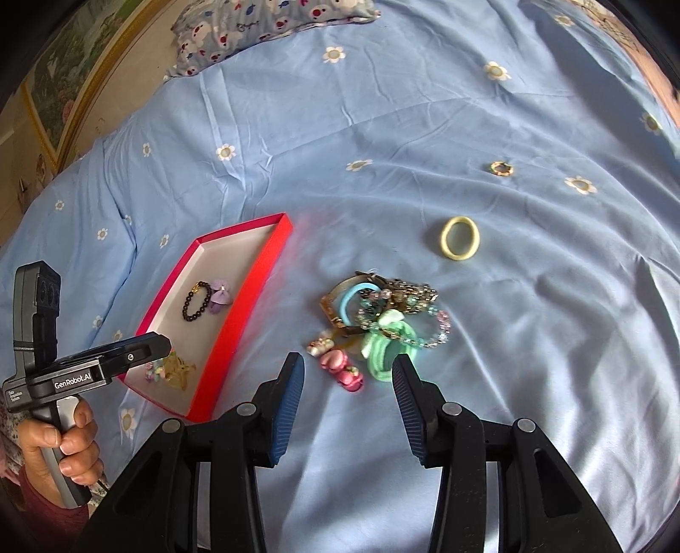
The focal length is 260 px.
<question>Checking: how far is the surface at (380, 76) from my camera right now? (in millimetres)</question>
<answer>~373 mm</answer>
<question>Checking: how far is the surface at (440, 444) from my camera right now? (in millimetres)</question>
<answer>~66 mm</answer>
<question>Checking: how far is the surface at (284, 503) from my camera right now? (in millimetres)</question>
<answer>~119 mm</answer>
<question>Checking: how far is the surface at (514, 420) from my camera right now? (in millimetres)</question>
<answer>~110 mm</answer>
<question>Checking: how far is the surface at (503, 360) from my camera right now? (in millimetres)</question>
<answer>~138 mm</answer>
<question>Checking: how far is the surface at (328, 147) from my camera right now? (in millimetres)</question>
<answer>~446 mm</answer>
